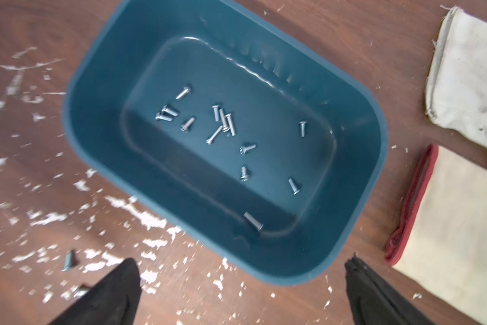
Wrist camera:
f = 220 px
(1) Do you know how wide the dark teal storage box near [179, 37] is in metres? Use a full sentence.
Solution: The dark teal storage box near [179, 37] has a width of 0.16 metres.
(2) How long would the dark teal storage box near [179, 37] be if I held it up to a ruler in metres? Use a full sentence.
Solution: In real life, the dark teal storage box near [179, 37] is about 0.24 metres long.
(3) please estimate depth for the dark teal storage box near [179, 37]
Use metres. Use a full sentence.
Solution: Looking through the camera, the dark teal storage box near [179, 37] is about 0.24 metres away.
